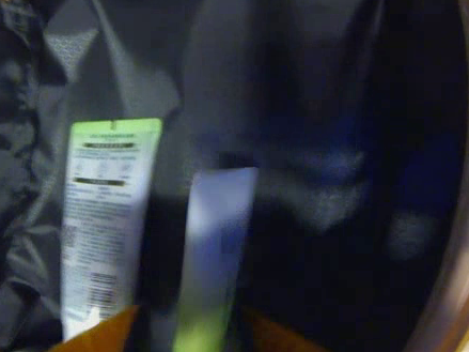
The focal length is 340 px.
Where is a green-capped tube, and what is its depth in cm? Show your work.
Pixel: (210, 278)
Edge pixels: (182, 272), (237, 282)
Size in the image = sqrt((237 - 182)^2 + (282 - 272)^2) = 56 px
Actual size: about 2.1 cm
Depth = focal length * actual size / size in the image = 340 * 2.1 / 56 = 12.8 cm
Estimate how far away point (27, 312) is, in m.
0.19
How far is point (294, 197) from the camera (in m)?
0.14
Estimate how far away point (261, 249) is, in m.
0.14
